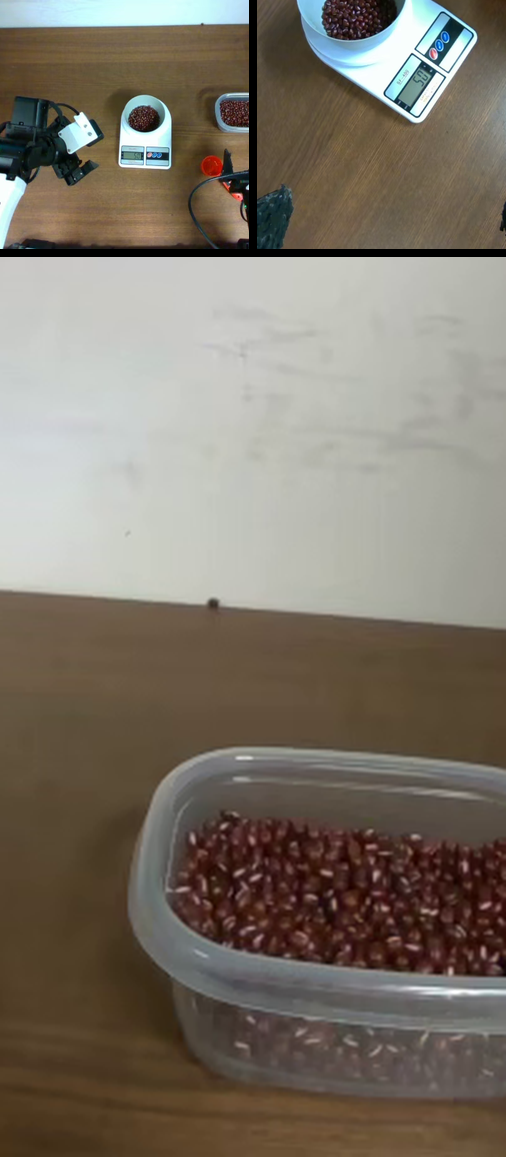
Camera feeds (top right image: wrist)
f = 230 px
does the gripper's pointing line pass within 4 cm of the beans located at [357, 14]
no
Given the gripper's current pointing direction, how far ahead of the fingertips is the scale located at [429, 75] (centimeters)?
23 cm
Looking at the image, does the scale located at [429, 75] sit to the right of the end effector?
yes
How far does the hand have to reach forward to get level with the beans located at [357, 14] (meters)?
0.24 m
